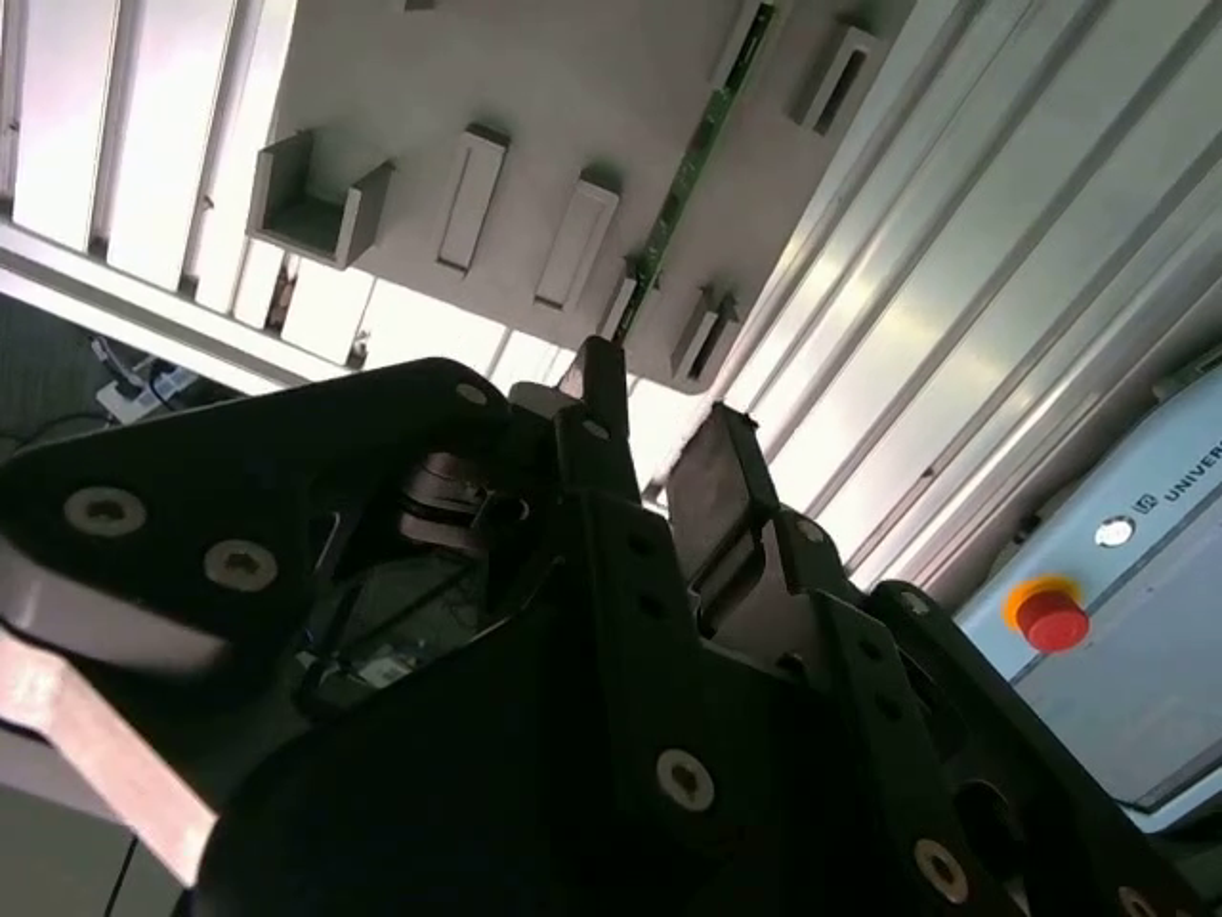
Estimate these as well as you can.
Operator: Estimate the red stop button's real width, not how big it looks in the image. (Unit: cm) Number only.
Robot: 2.8
